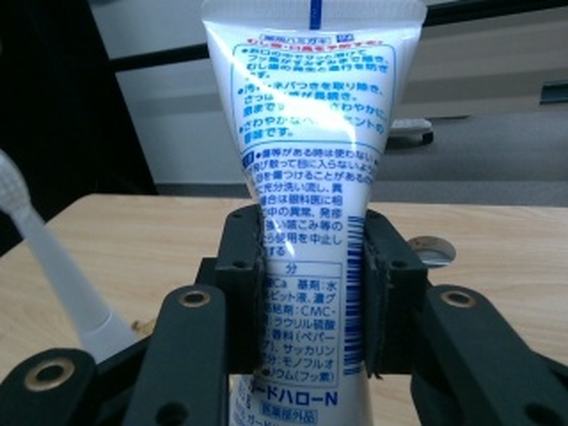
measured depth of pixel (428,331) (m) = 0.07
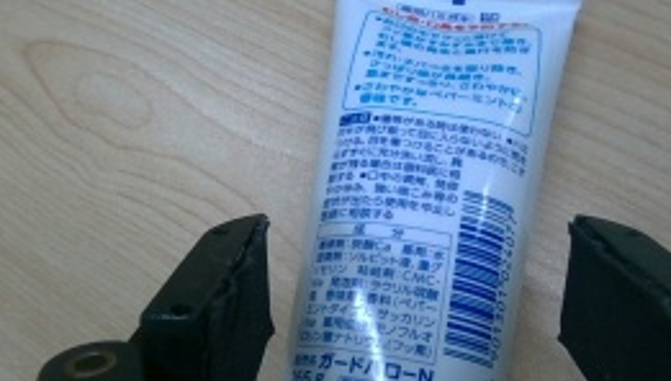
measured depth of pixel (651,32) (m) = 0.14
